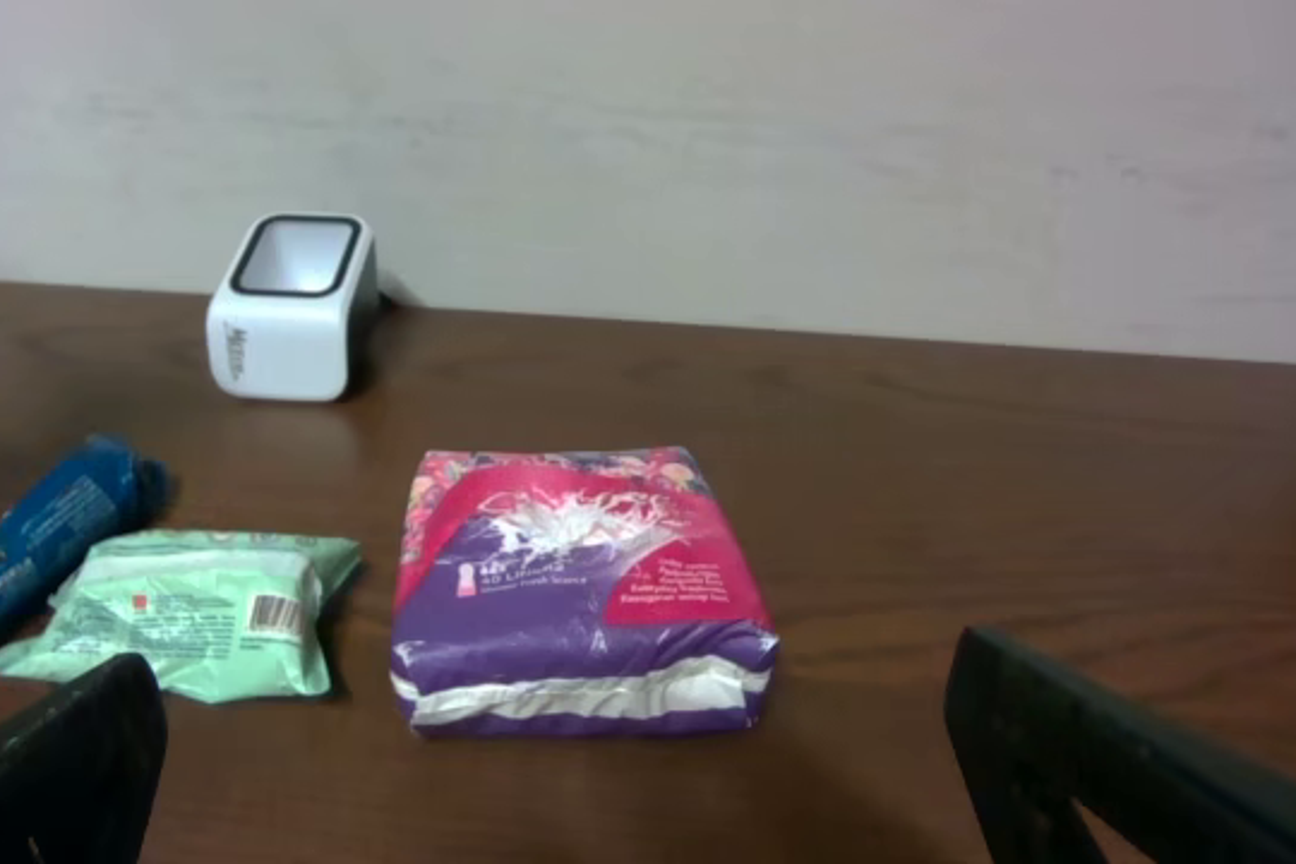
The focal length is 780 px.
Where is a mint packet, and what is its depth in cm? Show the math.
Pixel: (195, 598)
Edges: (170, 691), (177, 530)
Apparent size = sqrt((177 - 170)^2 + (691 - 530)^2) = 161 px
Real size ≈ 6.6 cm
Distance from the camera = focal length * real size / apparent size = 780 * 6.6 / 161 = 32.0 cm
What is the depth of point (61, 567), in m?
0.336
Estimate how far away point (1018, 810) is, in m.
0.082
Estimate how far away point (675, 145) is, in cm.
55.7
